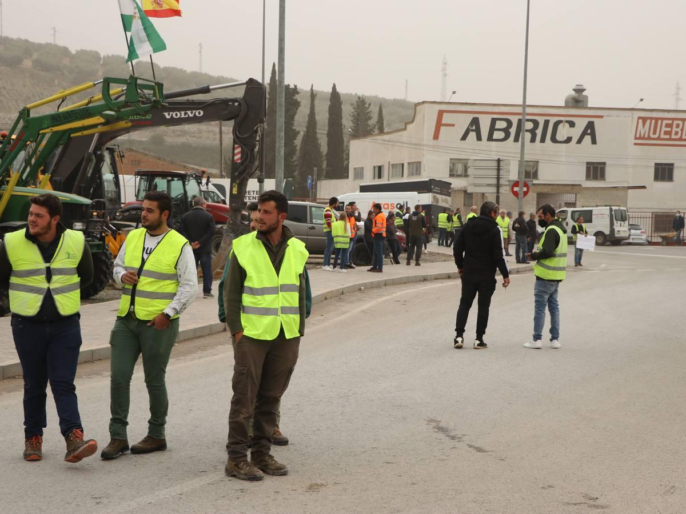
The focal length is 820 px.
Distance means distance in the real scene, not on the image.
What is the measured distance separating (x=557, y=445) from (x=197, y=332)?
6.77 m

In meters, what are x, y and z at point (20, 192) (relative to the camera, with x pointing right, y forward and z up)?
(-5.88, 14.92, 1.18)

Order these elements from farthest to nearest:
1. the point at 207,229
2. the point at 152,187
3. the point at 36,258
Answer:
the point at 152,187, the point at 207,229, the point at 36,258

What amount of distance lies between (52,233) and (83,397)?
8.25 feet

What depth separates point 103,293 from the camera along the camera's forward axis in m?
16.9

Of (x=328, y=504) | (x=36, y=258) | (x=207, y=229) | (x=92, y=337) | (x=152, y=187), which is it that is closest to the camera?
(x=328, y=504)

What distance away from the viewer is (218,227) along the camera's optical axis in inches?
885

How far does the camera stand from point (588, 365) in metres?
9.87

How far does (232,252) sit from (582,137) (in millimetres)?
58299

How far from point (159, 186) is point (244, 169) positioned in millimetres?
6630

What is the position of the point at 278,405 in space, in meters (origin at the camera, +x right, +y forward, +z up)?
(-0.45, 5.74, -1.04)

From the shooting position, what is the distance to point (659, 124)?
201ft

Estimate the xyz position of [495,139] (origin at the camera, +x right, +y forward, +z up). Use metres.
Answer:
(11.07, 59.71, 8.54)

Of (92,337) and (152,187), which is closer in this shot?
(92,337)

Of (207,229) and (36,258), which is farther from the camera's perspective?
(207,229)

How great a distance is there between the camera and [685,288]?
67.8ft

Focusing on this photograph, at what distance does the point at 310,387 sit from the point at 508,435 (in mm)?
2475

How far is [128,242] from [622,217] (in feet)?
142

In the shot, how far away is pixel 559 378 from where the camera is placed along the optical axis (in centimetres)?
899

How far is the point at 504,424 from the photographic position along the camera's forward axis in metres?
6.87

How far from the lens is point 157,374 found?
236 inches

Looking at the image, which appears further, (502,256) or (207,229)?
(207,229)

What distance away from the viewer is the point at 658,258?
34.3 m
